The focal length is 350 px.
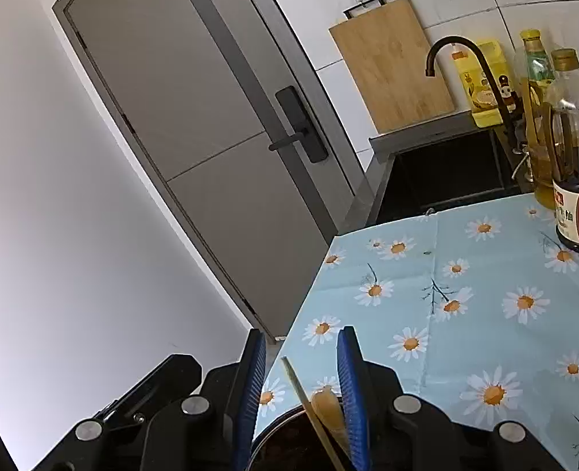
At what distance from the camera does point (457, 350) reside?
356 millimetres

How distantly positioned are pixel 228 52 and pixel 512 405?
1.227m

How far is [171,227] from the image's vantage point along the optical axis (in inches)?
65.77

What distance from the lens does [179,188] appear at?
154.4 cm

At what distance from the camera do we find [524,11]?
606mm

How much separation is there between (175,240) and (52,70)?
1.051 meters

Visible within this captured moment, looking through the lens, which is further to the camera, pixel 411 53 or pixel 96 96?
pixel 96 96

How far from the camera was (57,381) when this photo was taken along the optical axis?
1027 millimetres

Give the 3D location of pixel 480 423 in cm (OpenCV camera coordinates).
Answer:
(18.3, 17.8, 26.7)

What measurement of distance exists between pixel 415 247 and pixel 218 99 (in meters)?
0.960

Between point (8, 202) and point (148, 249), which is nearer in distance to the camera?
point (8, 202)

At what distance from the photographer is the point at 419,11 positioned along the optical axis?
79.0 centimetres

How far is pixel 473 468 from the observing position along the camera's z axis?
6.0 cm

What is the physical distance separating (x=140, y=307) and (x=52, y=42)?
1.342 meters

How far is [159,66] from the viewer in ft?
3.966

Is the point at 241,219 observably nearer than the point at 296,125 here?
No

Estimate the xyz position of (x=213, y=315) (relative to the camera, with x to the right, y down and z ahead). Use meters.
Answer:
(-0.395, 0.410, 1.773)

